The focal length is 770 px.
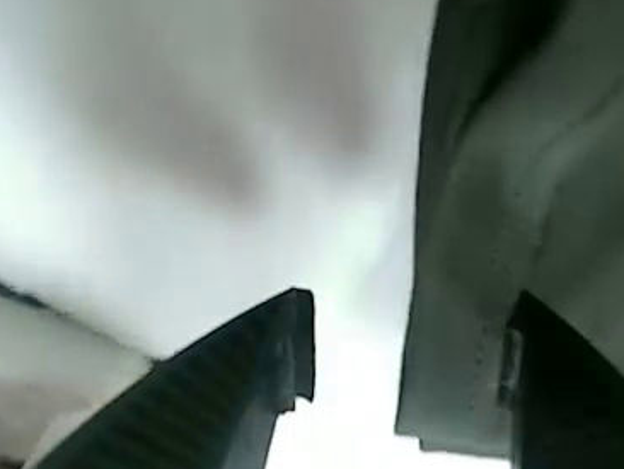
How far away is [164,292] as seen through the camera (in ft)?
0.502

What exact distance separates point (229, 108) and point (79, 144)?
0.030 m

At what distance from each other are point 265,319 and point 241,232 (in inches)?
0.79

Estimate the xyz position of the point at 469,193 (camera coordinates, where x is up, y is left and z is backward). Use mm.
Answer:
(7, -25, -122)

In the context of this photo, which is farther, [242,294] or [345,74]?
[242,294]

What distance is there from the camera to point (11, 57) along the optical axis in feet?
0.419

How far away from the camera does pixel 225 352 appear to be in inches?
4.56

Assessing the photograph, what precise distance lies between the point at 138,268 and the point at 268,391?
0.046 meters

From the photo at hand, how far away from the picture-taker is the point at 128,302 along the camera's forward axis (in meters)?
0.157

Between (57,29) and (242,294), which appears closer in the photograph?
(57,29)

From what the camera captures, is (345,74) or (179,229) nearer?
(345,74)

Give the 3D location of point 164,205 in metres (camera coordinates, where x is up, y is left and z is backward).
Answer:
(0.005, 0.026, -0.139)

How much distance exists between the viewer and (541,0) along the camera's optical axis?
0.339ft

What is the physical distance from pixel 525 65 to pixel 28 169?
0.089 metres

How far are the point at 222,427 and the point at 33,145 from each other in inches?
2.64

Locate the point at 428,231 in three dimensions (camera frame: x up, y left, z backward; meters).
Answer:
(0.001, -0.019, -0.127)

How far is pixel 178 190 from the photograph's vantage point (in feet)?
0.447

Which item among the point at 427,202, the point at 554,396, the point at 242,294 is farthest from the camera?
the point at 242,294

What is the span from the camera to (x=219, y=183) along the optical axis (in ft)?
0.437

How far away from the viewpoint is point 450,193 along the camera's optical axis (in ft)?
0.399

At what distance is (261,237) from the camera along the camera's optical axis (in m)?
0.138

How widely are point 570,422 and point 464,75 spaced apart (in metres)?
0.050

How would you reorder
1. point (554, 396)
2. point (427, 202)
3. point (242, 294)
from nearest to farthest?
point (554, 396) < point (427, 202) < point (242, 294)
